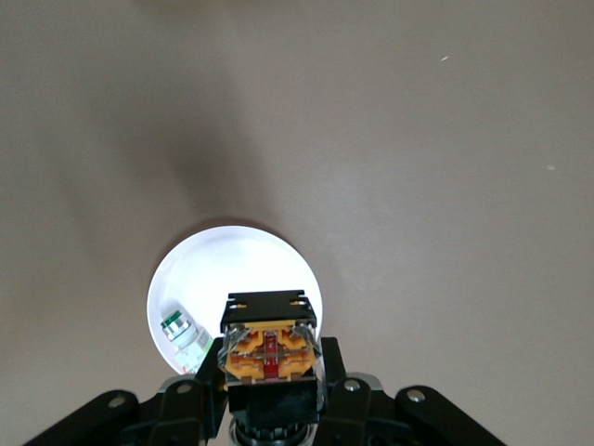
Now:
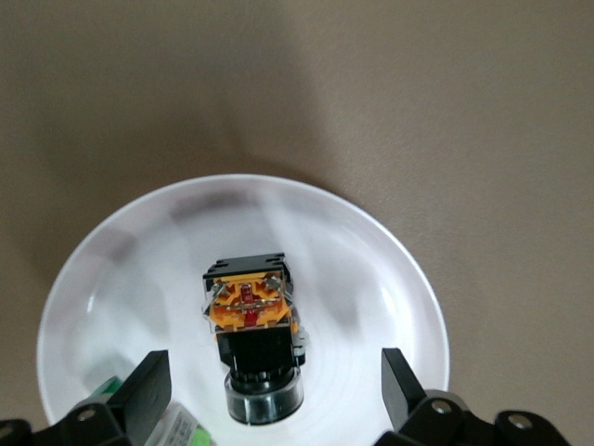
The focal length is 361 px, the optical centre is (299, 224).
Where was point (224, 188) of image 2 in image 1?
[231, 231]
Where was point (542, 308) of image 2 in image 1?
[369, 288]
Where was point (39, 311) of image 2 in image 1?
[146, 281]
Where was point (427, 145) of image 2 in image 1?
[316, 216]
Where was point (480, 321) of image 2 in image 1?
[341, 293]
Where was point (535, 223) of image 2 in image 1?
[364, 250]
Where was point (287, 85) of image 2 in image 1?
[258, 190]
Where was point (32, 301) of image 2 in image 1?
[144, 276]
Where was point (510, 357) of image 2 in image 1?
[356, 310]
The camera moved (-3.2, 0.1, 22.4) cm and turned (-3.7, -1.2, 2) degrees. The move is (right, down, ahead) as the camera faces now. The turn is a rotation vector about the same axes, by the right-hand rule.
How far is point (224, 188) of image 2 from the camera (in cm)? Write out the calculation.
Same point in image 1: (231, 231)
Lens distortion: small
Corrected for the turn = (231, 231) rotated by (3.7, 1.2, -2) degrees = (239, 210)
Shift in y = 210 - 188 = 22 px
Pixels from centre = 210 - 224 = -14 px
Depth = (focal length * move down - pixels from centre * move ahead) / shift = (361 * 0.1 - (-14) * 22.4) / 22 = (36.1 - (-313.6)) / 22 = 349.7 / 22 = 15.9 cm
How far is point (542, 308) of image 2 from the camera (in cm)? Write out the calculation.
Same point in image 1: (369, 288)
Lens distortion: small
Corrected for the turn = (369, 288) rotated by (3.7, 1.2, -2) degrees = (378, 262)
Shift in x = 378 - 542 = -164 px
Pixels from centre = 378 - 299 = 79 px
Depth = (focal length * move right - pixels from centre * move ahead) / shift = (361 * (-3.2) - 79 * 22.4) / (-164) = (-1155.2 - 1769.6) / (-164) = -2924.8 / (-164) = 17.8 cm
